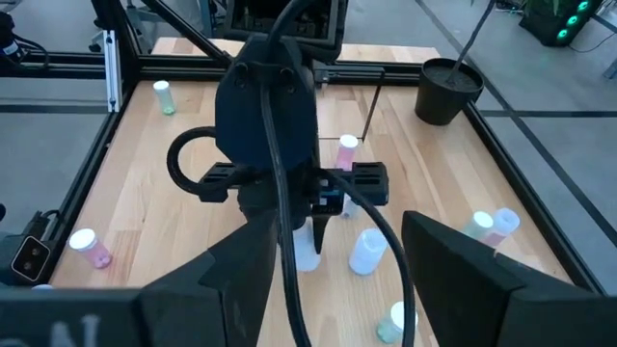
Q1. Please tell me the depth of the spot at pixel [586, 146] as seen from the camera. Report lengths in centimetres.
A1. 205.4 centimetres

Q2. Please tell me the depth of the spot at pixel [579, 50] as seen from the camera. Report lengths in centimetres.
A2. 297.7 centimetres

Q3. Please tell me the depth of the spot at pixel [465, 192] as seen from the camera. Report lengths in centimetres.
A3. 54.8 centimetres

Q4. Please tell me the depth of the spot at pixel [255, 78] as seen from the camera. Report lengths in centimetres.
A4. 17.5 centimetres

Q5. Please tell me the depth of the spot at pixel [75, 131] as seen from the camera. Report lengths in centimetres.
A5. 160.6 centimetres

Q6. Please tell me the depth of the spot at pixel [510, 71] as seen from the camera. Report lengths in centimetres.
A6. 260.7 centimetres

